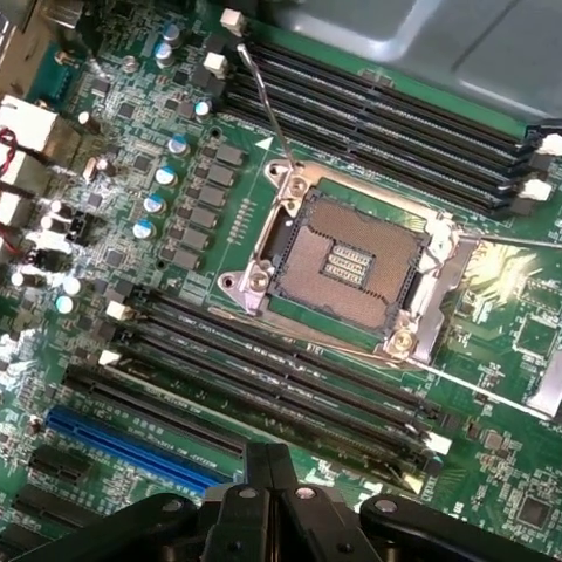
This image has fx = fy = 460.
- With the gripper opened to 30 millimetres, will the bare CPU socket at column 344, row 264 fit between the fingers?
- No
- Find the distance between the bare CPU socket at column 344, row 264 and the camera. I need it in millimetres. A rough figure will do. Don't use digits.
- Two hundred twelve millimetres
